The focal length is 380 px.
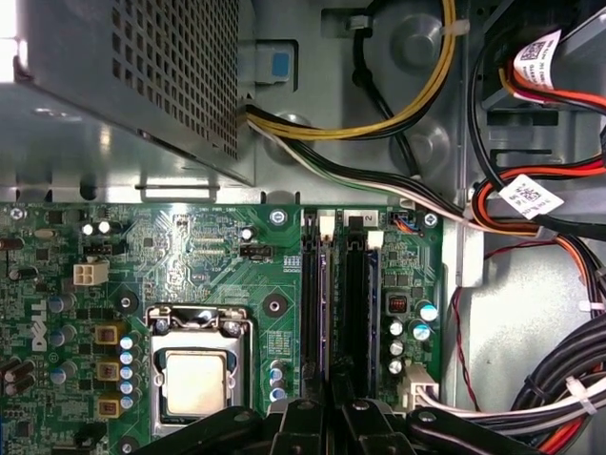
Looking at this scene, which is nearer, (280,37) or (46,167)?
(46,167)

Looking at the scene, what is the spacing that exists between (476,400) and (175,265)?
170 mm

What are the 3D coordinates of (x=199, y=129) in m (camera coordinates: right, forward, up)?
(-0.030, 0.109, 0.028)

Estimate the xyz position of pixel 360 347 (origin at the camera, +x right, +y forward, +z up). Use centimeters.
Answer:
(2.6, 16.9, -5.4)

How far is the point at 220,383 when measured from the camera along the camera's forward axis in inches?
7.13

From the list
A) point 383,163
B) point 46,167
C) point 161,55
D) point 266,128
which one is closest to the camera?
point 161,55

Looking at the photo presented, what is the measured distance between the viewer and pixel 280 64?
0.633 feet

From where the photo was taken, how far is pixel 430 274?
18.2 centimetres

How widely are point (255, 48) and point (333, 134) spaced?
0.07 m

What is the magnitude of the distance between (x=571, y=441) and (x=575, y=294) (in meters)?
0.09

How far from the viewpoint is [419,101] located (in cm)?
14.5

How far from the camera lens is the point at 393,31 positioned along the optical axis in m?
0.19

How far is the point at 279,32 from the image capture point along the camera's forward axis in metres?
0.19

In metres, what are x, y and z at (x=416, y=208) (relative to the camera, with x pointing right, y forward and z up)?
(0.054, 0.180, 0.009)

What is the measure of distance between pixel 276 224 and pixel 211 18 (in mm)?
93

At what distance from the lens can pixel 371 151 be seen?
0.19m

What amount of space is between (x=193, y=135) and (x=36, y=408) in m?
0.18

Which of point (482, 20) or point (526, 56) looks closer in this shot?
point (526, 56)

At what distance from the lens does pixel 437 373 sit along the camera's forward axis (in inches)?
7.08

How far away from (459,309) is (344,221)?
7.7cm

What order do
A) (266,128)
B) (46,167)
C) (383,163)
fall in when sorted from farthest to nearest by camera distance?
1. (383,163)
2. (266,128)
3. (46,167)

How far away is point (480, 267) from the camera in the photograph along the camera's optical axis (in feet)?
0.61
